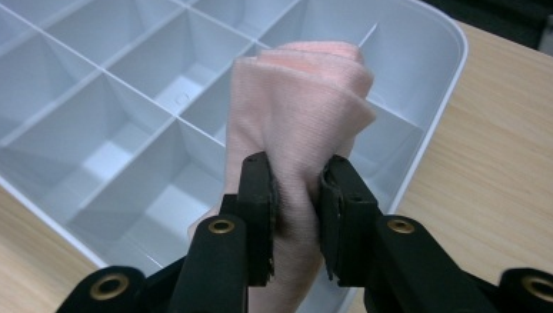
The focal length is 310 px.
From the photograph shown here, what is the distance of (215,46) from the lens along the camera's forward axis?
0.796ft

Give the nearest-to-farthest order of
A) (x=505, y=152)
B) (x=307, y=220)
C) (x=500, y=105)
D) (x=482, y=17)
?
(x=307, y=220) < (x=505, y=152) < (x=500, y=105) < (x=482, y=17)

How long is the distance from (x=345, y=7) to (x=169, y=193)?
0.19 metres

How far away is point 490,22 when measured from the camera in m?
1.31

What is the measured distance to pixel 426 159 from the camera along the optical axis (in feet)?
0.83

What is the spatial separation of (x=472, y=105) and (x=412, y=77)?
0.267ft

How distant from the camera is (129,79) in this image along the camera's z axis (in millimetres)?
219

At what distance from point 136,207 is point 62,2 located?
0.659 feet

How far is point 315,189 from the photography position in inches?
3.53

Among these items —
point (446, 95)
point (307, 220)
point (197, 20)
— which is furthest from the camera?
point (197, 20)

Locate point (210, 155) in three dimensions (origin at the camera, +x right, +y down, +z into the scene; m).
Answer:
(-0.041, -0.001, 0.194)

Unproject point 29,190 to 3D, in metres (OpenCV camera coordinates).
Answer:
(-0.126, 0.017, 0.152)

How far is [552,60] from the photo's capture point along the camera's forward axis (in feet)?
1.06

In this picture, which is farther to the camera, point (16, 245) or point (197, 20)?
point (197, 20)

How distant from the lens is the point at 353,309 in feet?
0.63

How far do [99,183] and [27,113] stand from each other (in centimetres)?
8.2

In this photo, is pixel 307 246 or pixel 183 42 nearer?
pixel 307 246

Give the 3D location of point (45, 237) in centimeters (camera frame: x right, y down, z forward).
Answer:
(-14.9, 5.2, 19.3)

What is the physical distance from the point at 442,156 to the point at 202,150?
19.0cm

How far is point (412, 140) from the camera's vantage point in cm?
18.8

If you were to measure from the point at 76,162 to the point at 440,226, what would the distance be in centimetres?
26.2

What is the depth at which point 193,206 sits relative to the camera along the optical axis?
0.696ft

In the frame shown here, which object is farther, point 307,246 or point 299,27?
point 299,27
